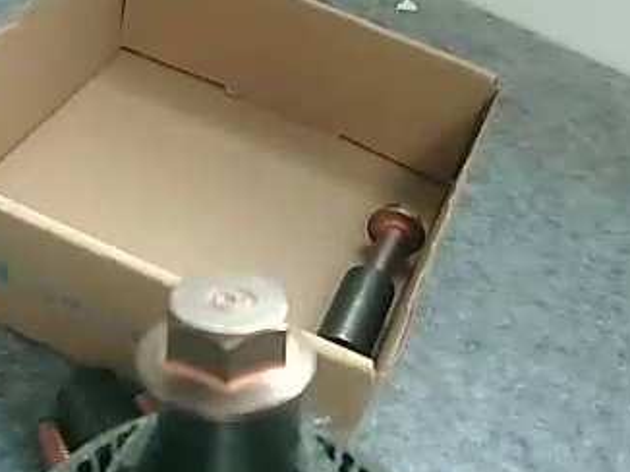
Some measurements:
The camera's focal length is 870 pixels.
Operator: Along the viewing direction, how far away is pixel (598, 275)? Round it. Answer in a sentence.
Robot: The distance between the lens and pixel (598, 275) is 34 centimetres.
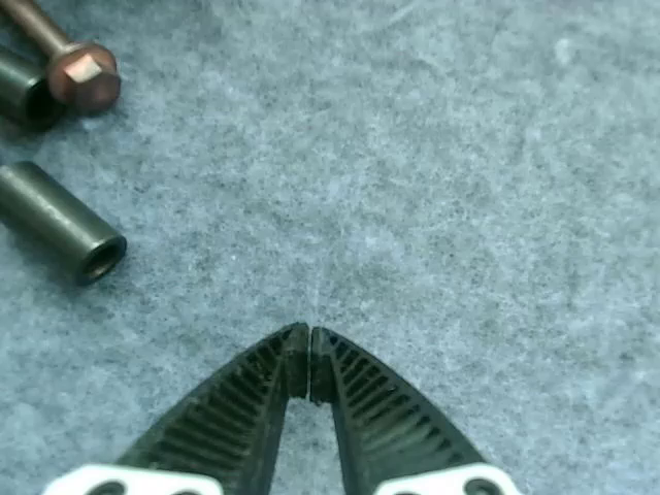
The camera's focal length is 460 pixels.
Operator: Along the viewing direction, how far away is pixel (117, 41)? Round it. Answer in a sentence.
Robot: The distance between the lens and pixel (117, 41) is 14 centimetres.
